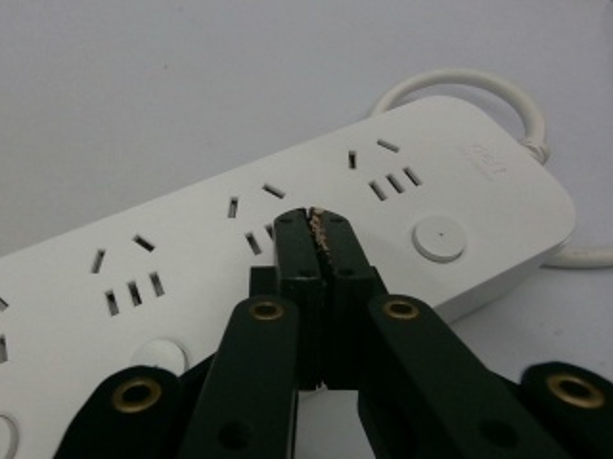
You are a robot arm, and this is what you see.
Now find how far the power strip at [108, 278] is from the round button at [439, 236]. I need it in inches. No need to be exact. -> approx. 4 in
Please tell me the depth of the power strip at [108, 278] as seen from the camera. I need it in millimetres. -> approx. 115 mm
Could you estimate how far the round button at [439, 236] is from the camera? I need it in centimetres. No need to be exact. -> approx. 12 cm
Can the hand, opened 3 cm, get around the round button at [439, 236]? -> yep
